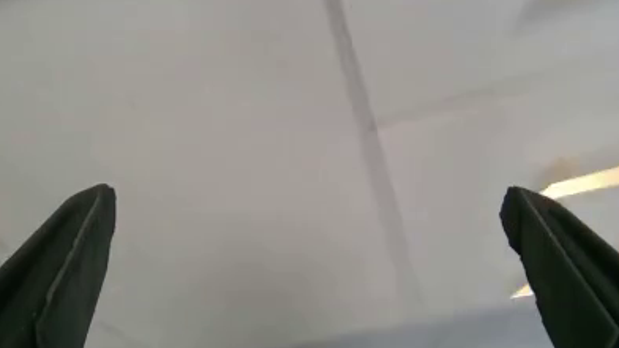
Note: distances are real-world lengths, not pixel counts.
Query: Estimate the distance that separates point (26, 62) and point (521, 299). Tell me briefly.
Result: roughly 57.8 centimetres
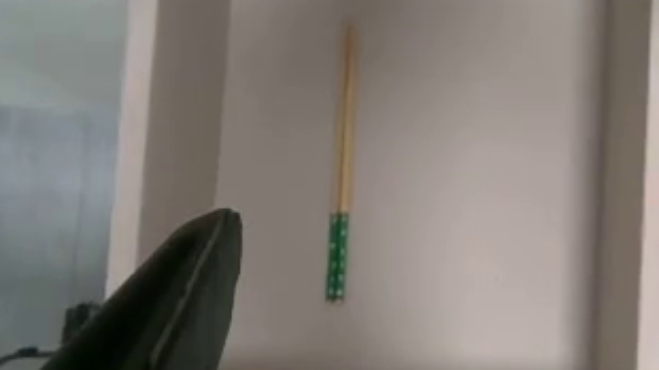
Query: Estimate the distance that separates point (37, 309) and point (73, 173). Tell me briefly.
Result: roughly 19.0 centimetres
